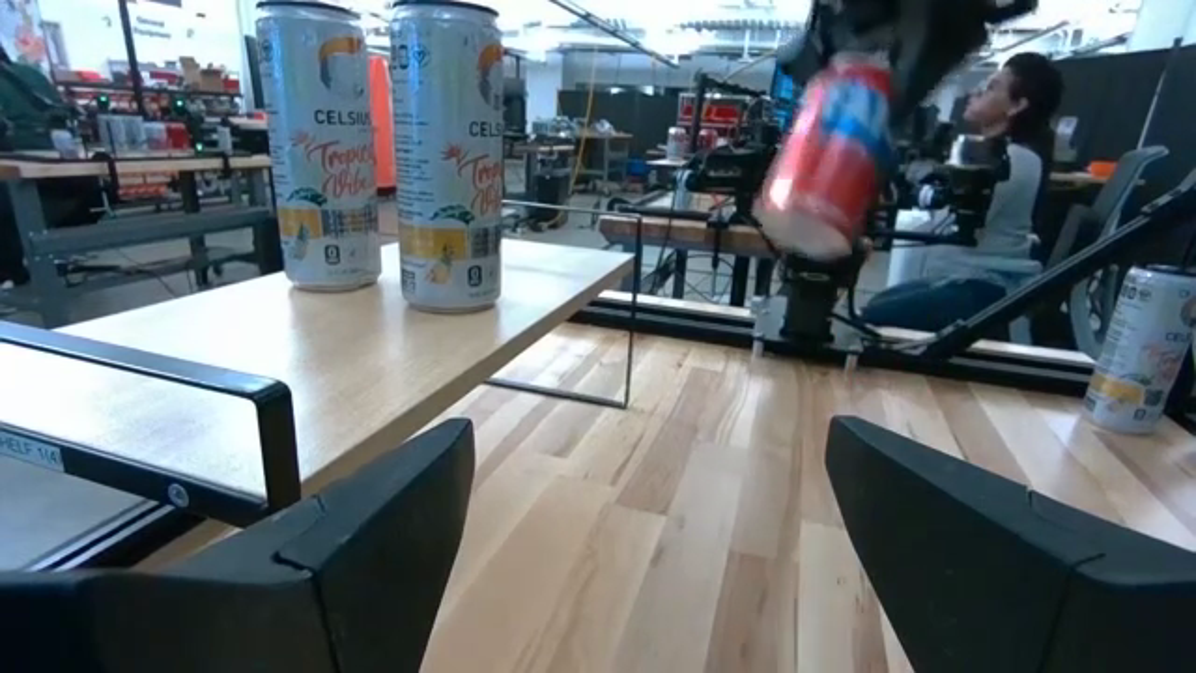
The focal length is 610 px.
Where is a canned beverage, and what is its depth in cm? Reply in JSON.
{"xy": [1148, 337], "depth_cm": 52.9}
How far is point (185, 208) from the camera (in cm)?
314.7
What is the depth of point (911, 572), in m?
0.083
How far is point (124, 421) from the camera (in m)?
0.202
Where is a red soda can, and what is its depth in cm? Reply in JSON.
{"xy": [815, 199], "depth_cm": 38.6}
